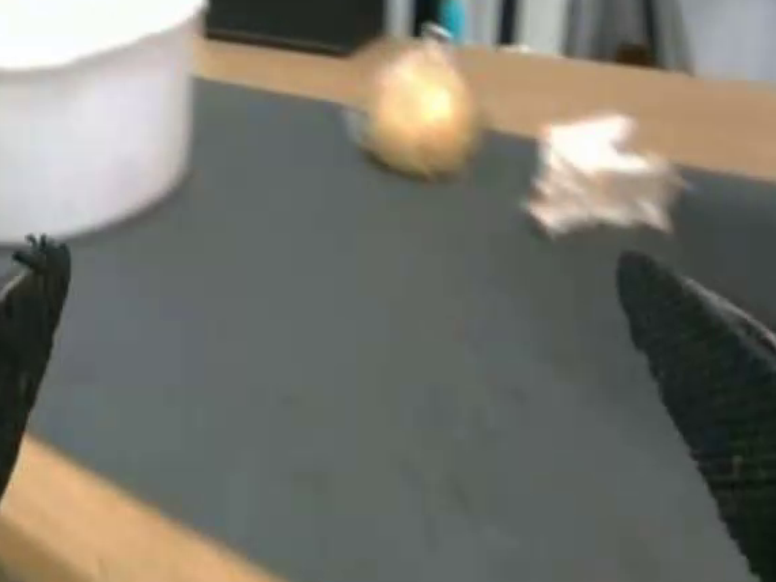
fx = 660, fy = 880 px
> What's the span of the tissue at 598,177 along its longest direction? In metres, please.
Best guess, 0.091 m.
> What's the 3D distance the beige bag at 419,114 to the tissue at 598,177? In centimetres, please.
Best guess: 11.9 cm.
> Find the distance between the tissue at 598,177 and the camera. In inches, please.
I'd say 16.3 in.
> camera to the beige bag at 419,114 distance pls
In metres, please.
Maybe 0.457 m.
